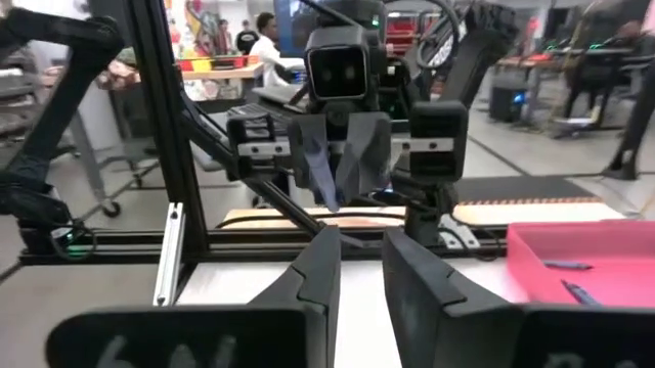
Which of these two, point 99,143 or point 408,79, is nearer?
point 408,79

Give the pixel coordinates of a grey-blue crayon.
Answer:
[319,175]

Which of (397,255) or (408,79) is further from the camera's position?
(408,79)

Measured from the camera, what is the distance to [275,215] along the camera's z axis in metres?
0.630

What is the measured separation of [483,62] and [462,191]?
92.65 inches

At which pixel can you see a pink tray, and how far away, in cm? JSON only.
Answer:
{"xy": [614, 250], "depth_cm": 49.4}

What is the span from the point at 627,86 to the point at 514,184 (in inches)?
86.64

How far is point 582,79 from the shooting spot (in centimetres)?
372.7

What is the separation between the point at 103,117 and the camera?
2670mm

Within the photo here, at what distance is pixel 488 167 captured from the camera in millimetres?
3103

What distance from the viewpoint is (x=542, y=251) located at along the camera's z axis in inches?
19.38

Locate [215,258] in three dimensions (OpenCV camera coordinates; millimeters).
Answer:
(-181, 115, 520)

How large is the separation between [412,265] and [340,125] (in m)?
0.205

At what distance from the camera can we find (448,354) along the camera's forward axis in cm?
6.4

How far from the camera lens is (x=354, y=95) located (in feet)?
0.856

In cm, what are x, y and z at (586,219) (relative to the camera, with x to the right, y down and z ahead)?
(47.7, 6.4, 60.9)

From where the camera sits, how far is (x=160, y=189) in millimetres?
2747

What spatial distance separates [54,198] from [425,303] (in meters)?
0.639

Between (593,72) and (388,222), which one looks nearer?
(388,222)
